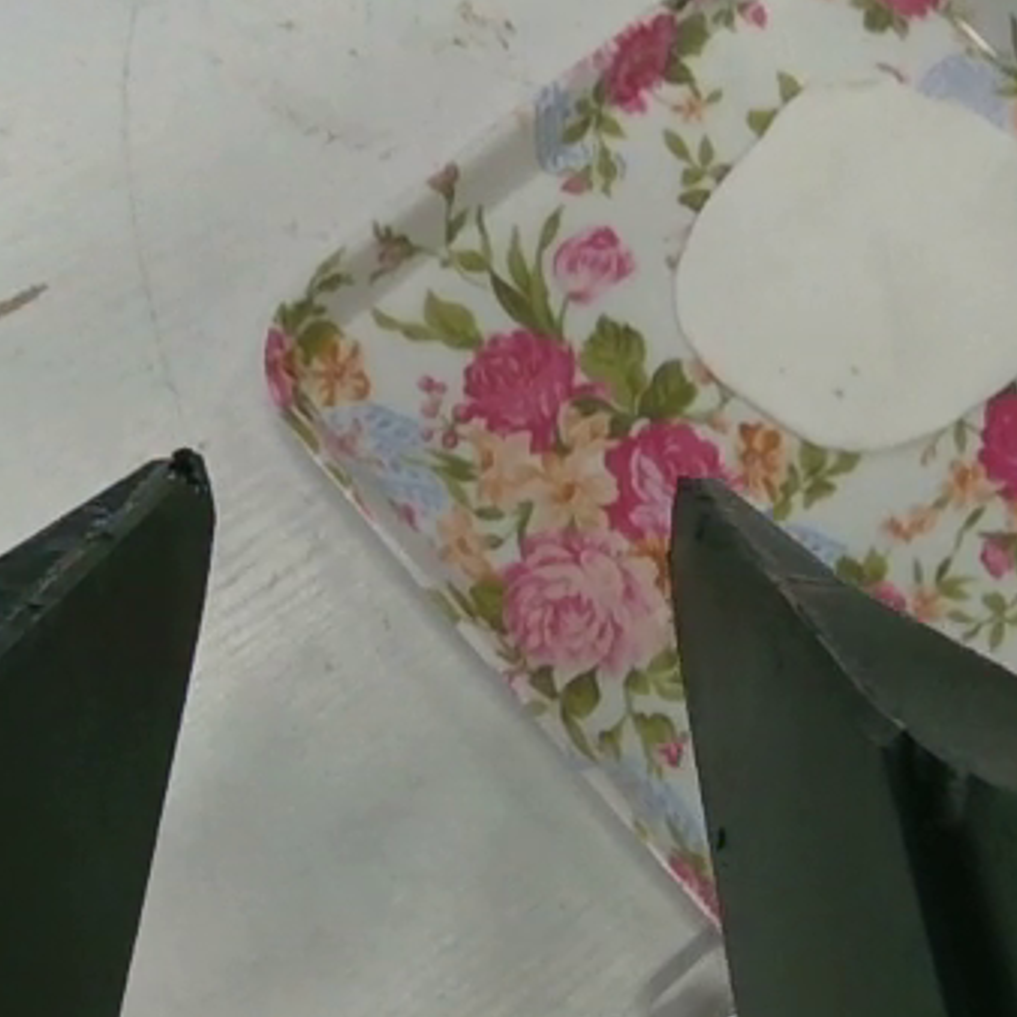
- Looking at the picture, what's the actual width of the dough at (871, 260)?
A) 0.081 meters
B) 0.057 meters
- A)
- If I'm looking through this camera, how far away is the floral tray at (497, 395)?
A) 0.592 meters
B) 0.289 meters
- B)
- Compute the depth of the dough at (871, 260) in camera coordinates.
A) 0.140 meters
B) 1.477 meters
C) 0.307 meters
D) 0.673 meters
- C)
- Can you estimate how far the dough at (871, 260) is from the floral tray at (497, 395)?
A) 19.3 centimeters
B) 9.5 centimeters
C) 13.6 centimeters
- B)
